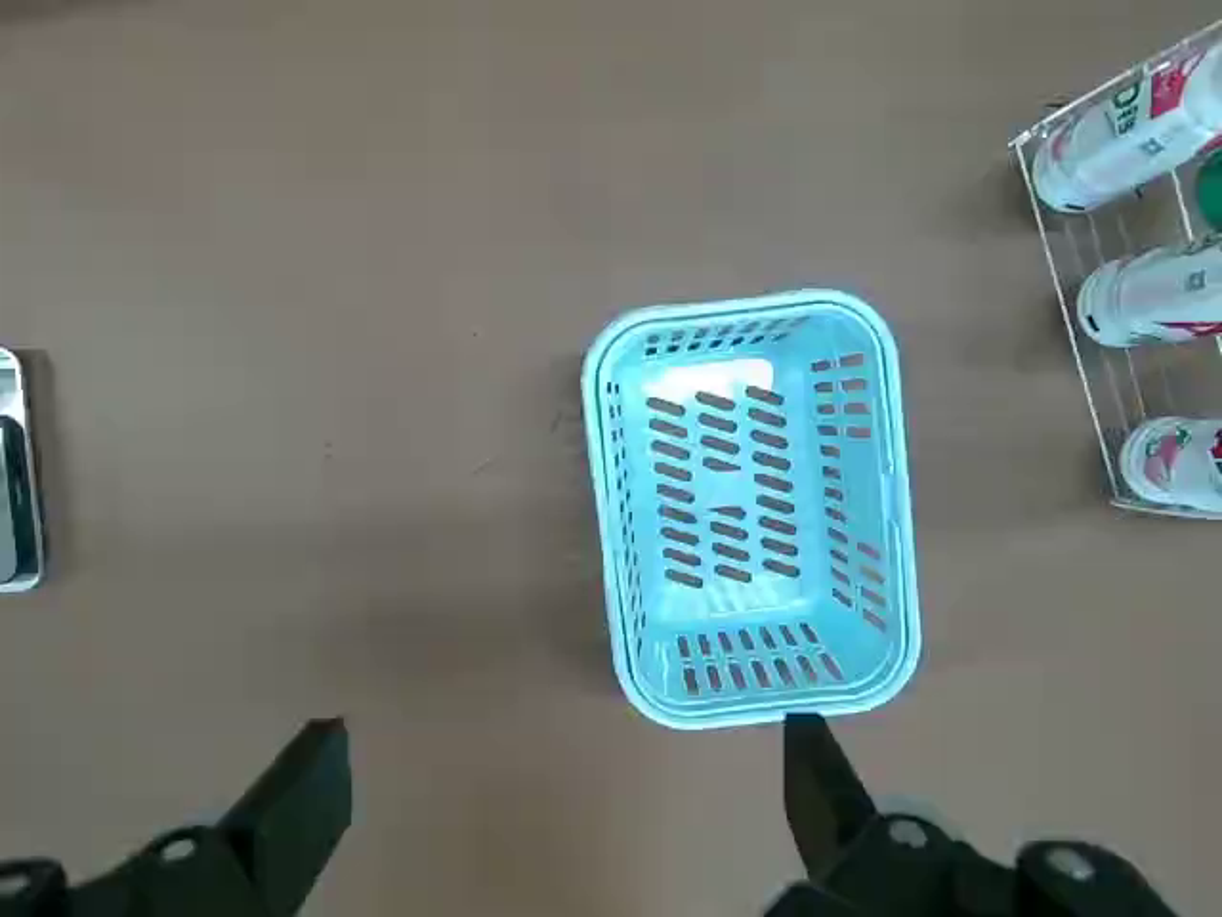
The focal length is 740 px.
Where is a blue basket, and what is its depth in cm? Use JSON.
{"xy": [745, 419], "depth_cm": 61.4}
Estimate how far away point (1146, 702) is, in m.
0.630
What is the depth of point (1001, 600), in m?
0.626
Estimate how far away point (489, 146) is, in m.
0.610
